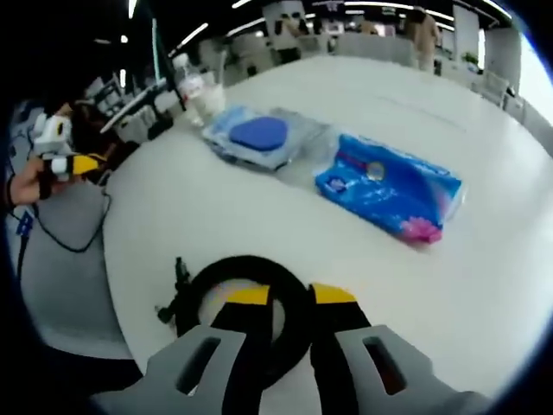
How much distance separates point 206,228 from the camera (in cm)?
17.2

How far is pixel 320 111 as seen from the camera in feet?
0.926

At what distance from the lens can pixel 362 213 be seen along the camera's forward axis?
0.479ft

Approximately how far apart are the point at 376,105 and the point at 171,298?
1.346ft

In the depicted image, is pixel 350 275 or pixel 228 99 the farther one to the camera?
pixel 228 99

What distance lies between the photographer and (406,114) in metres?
0.242

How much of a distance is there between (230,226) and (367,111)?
27.5 cm

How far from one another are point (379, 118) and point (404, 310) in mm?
265

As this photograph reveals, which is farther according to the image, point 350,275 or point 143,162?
point 143,162

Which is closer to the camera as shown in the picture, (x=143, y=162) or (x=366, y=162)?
(x=366, y=162)

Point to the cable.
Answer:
[242,264]

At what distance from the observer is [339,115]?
0.860 ft

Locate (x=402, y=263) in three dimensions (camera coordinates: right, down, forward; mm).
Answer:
(90, 46, 114)

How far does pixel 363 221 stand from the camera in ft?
0.474

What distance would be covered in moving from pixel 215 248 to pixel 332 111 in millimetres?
268

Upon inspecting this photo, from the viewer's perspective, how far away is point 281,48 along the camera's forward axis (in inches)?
88.58

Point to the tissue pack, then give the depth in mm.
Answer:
(389,186), 149 mm

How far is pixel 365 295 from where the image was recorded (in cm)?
10.8

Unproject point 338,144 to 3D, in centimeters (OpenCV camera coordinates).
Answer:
(5.3, -5.7, 16.9)
